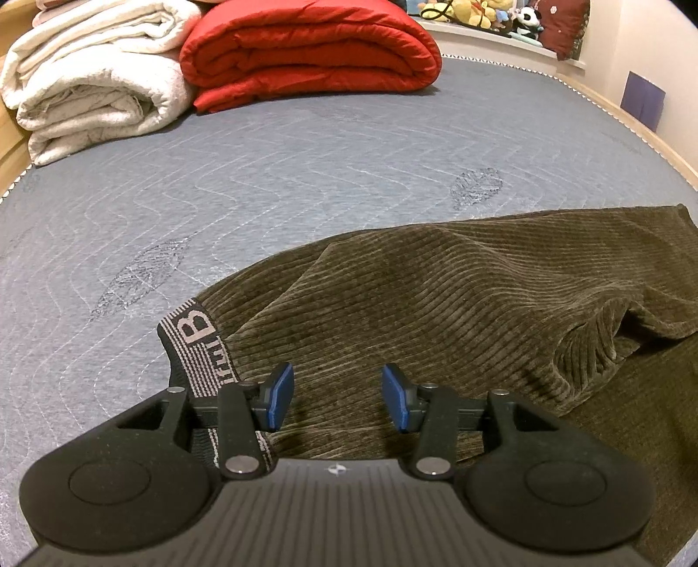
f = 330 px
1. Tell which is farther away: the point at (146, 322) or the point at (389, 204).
the point at (389, 204)
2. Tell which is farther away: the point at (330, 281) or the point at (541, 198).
the point at (541, 198)
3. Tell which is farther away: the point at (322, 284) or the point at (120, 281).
the point at (120, 281)
